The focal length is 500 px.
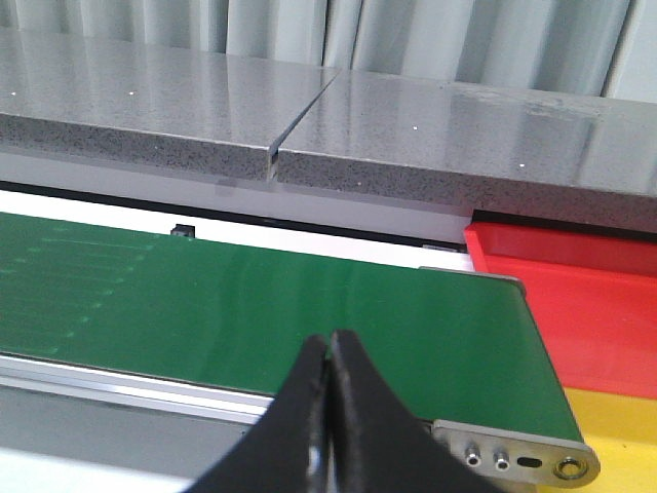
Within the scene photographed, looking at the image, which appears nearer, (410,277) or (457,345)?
(457,345)

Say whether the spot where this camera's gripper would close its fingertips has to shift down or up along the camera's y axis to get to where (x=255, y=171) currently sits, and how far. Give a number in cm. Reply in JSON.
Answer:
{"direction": "up", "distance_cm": 10.0}

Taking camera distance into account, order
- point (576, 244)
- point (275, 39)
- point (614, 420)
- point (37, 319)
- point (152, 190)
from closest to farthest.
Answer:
1. point (37, 319)
2. point (614, 420)
3. point (576, 244)
4. point (152, 190)
5. point (275, 39)

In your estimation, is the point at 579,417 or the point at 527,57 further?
the point at 527,57

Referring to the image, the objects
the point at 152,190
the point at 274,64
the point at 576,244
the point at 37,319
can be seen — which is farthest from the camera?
the point at 274,64

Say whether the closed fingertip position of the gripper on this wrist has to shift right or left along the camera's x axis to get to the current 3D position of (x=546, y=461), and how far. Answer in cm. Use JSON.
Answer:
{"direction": "right", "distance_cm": 10.4}

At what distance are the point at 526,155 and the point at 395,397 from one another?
559 mm

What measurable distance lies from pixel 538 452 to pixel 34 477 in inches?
10.55

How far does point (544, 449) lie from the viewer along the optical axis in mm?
243

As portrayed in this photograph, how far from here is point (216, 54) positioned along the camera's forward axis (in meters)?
1.09

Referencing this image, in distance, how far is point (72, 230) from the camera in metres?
0.39

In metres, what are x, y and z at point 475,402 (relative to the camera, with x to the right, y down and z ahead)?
(0.078, 0.087, 0.265)

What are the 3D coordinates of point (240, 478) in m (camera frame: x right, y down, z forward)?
(-0.010, 0.030, 0.063)

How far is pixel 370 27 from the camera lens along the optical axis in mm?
1076

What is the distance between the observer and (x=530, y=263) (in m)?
0.55

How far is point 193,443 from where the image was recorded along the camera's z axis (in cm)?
27.6

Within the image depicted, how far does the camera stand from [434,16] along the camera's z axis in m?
1.08

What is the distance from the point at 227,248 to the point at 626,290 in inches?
16.01

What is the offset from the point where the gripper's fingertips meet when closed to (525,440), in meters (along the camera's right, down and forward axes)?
(0.092, 0.066, 0.127)

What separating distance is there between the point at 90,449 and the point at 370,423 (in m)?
0.27

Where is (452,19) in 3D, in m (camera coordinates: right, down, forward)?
(0.266, -0.451, 1.066)

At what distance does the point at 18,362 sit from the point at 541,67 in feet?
3.70

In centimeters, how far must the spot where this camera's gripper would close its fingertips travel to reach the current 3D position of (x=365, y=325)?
20.0

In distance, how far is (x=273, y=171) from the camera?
0.54 metres

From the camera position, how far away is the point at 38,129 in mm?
556

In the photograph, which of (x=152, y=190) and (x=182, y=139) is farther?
(x=152, y=190)

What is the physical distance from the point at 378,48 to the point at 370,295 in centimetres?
89.2
